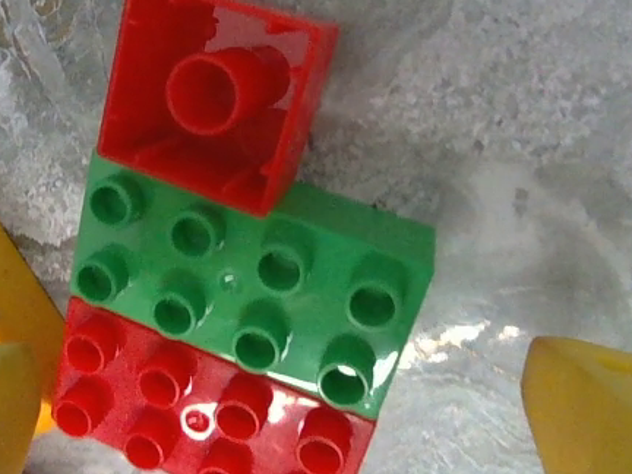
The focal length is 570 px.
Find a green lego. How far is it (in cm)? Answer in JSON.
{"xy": [305, 294], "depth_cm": 9.9}
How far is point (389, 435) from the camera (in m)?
0.122
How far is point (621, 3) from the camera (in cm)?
9.3
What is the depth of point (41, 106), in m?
0.127
